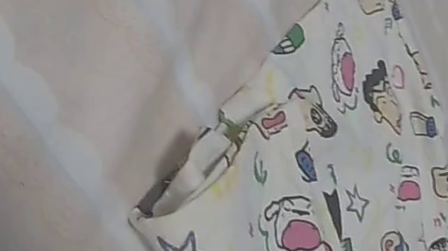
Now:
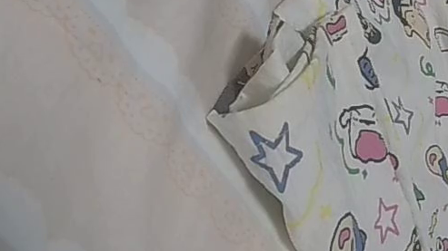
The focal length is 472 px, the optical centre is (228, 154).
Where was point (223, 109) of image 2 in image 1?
[146, 207]
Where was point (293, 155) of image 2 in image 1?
out of view
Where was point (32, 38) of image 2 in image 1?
out of view
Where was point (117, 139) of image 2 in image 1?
[35, 236]
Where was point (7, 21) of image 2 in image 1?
out of view
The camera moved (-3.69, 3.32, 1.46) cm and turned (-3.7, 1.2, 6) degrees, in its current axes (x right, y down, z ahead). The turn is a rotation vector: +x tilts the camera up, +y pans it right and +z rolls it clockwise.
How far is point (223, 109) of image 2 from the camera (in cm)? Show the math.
In image 1: (146, 207)
Lens distortion: small
Without the rotation = (146, 207) rotated by (3.7, -1.2, -6) degrees = (141, 185)
Disparity in x = 141 − 223 = -82 px
Pixels from centre = 141 − 228 = -87 px
Depth = (focal length × move right − pixels from centre × move ahead) ÷ disparity = (472 × (-3.69) − (-87) × 1.46) ÷ (-82) = (-1741.68 − (-127.02)) ÷ (-82) = -1614.66 ÷ (-82) = 19.7 cm
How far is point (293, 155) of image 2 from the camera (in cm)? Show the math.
In image 1: out of view, so can't triangulate
Depth ≈ 18.7 cm
